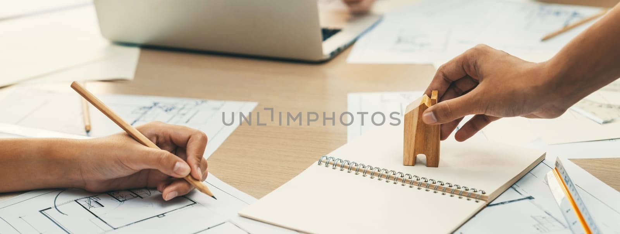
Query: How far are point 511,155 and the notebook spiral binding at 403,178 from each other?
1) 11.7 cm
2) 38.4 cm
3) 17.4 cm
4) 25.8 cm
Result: 1) 11.7 cm
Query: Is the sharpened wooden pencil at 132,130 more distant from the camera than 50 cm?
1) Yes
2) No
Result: 1) Yes
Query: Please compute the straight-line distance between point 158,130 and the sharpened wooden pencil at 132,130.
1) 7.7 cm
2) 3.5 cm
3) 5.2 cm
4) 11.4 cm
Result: 2) 3.5 cm
